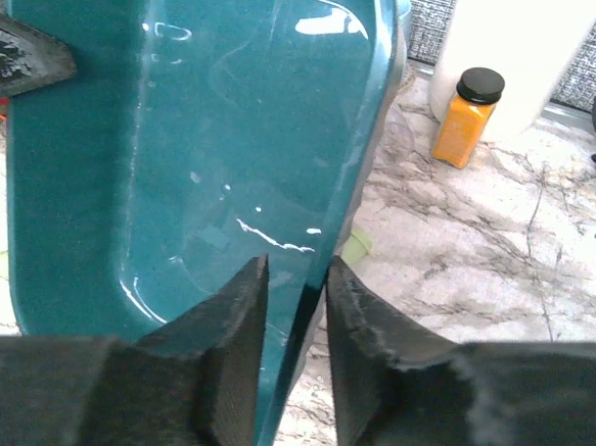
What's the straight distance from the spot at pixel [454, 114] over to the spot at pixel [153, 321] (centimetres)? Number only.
34.1
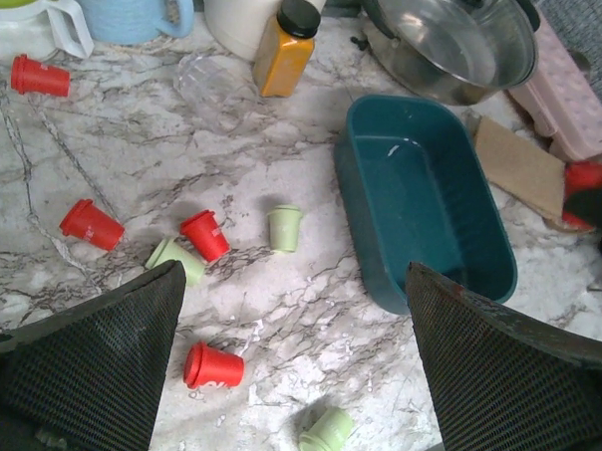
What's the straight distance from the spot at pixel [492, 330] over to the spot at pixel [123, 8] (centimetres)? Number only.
42.9
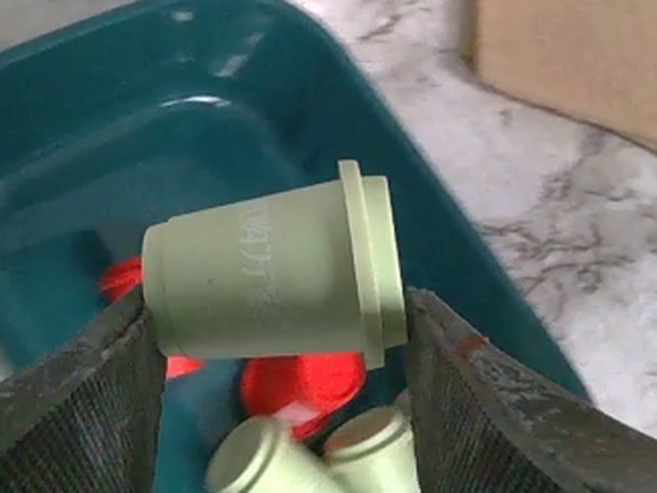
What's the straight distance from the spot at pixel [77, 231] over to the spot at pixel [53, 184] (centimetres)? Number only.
2.1
